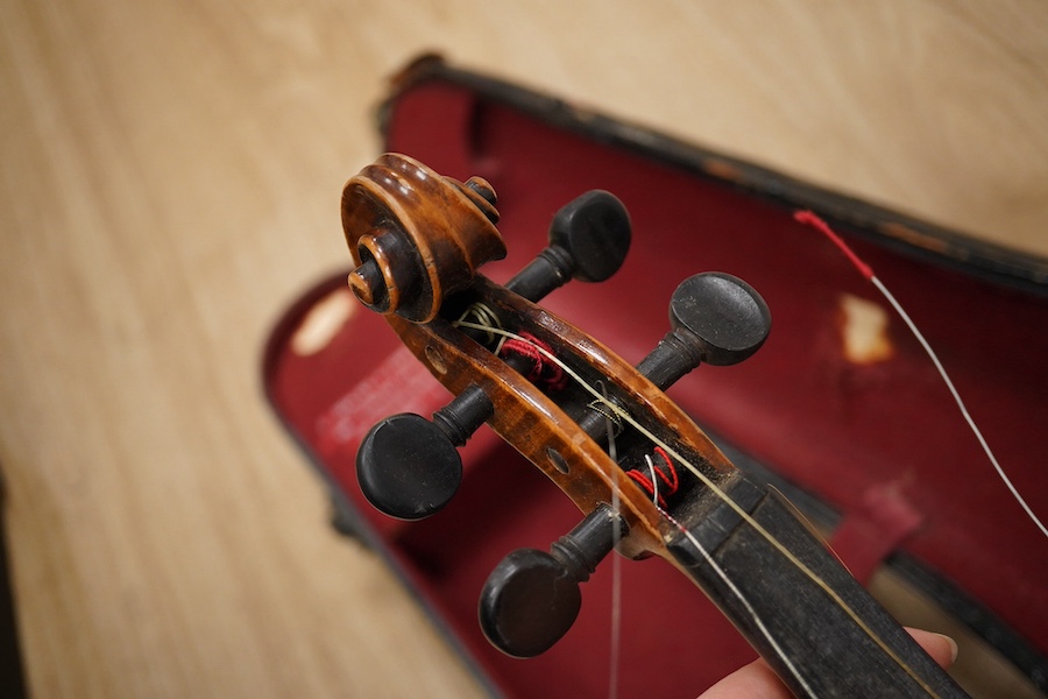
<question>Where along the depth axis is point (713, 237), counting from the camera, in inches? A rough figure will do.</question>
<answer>16 inches</answer>
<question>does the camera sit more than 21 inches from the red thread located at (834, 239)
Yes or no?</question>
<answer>no</answer>
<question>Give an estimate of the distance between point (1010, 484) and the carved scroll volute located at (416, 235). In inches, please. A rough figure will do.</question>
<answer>9 inches</answer>
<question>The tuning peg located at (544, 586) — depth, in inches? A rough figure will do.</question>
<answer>9 inches</answer>
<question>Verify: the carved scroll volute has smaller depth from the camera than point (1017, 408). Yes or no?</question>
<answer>yes</answer>
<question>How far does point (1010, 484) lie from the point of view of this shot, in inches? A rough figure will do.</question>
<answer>14 inches</answer>
